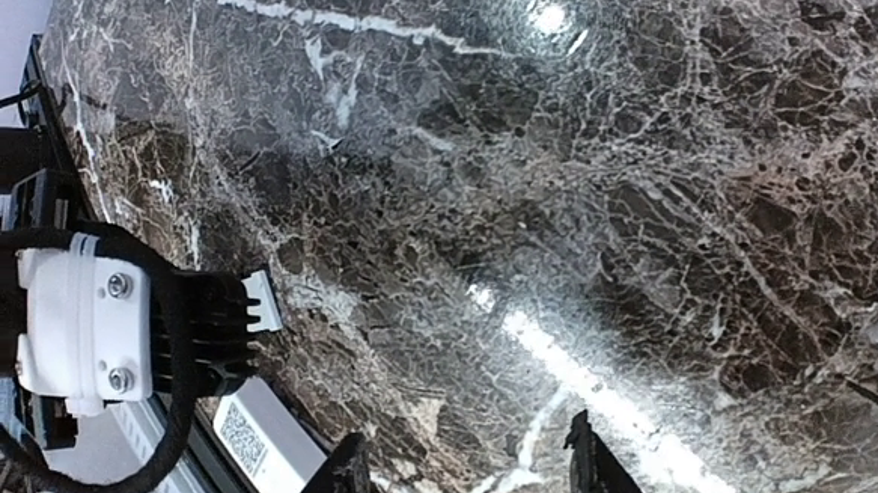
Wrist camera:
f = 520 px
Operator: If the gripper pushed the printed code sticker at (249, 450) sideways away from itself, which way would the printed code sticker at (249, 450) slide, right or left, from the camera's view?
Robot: left
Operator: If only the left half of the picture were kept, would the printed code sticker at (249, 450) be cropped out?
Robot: no
